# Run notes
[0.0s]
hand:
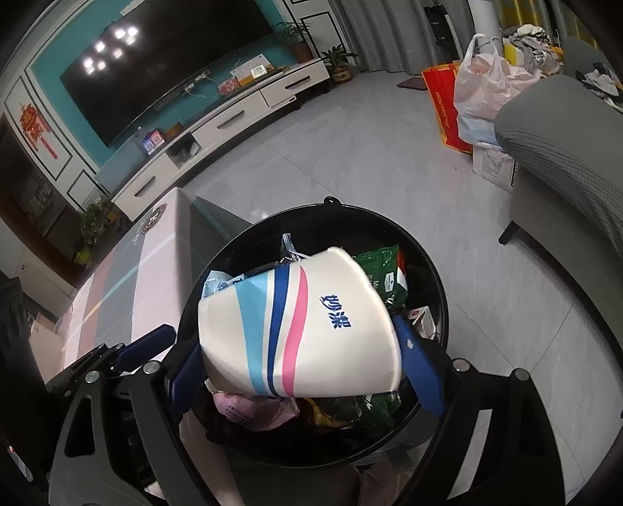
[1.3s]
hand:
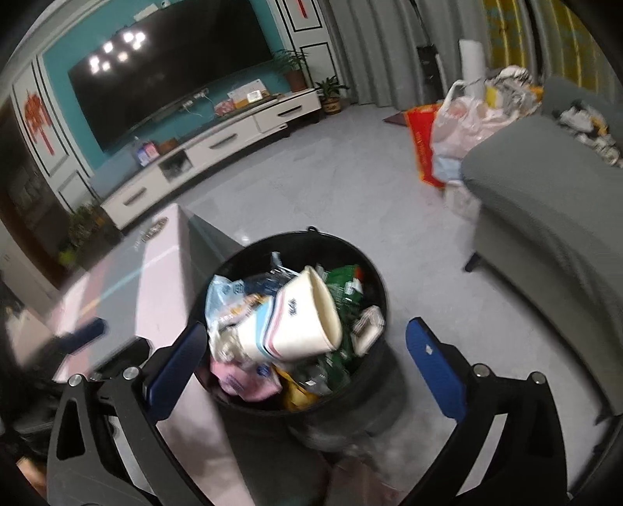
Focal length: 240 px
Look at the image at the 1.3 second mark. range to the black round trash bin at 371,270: 23.3 centimeters
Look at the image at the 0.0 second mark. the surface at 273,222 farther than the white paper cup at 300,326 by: 13.6 centimeters
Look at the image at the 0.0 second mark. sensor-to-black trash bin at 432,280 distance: 14.2 centimeters
